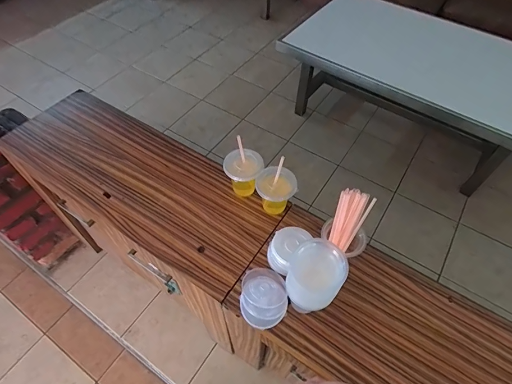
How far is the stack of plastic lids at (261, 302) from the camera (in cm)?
66.4
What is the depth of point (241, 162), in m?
0.72
